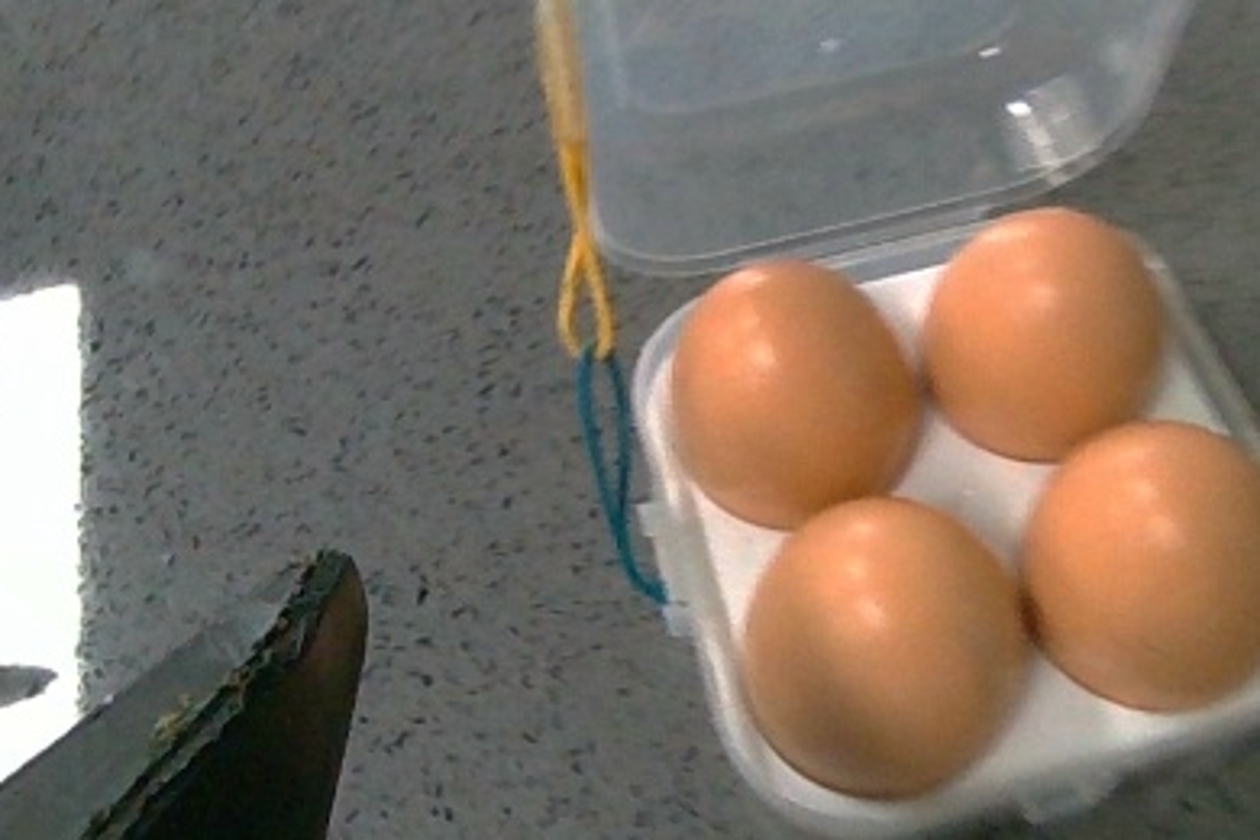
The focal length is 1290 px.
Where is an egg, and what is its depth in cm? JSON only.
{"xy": [890, 654], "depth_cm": 17.8}
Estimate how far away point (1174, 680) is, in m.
0.185
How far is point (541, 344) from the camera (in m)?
0.276
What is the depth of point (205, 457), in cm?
26.2
